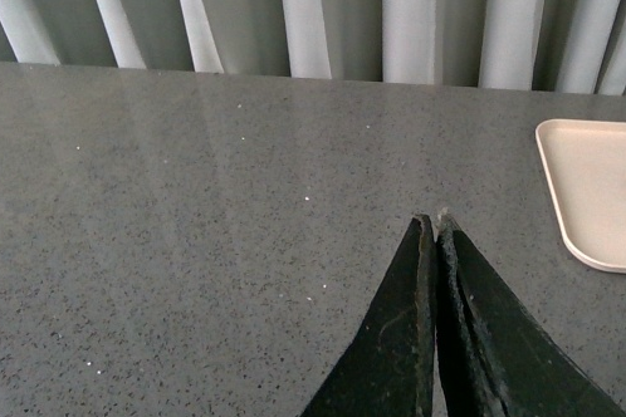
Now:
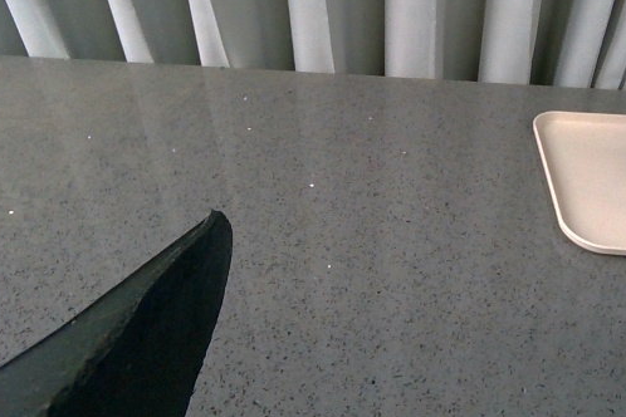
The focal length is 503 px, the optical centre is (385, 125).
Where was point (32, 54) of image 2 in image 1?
[21, 60]
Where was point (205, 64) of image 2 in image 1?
[198, 70]
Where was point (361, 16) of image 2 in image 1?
[358, 21]
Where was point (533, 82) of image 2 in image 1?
[535, 87]
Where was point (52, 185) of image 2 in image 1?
[38, 199]
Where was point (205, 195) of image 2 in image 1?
[197, 209]
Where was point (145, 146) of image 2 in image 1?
[135, 157]
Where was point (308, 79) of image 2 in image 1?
[304, 86]
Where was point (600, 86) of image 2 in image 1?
[604, 91]
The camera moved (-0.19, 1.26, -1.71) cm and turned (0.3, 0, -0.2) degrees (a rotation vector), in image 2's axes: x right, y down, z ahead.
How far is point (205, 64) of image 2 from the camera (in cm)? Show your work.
Match in image 1: (198, 70)
Lens distortion: small
Without the rotation = (198, 70) rotated by (-0.3, 0, 0.2) degrees = (198, 72)
Parallax in y = 72 − 64 = 8 px, too small to triangulate
Estimated depth ≈ 73.5 cm
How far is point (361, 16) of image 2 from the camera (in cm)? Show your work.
Match in image 1: (358, 21)
Lens distortion: small
Without the rotation = (358, 21) rotated by (-0.3, 0, 0.2) degrees = (358, 24)
Parallax in y = 24 − 16 = 8 px, too small to triangulate
Estimated depth ≈ 68.9 cm
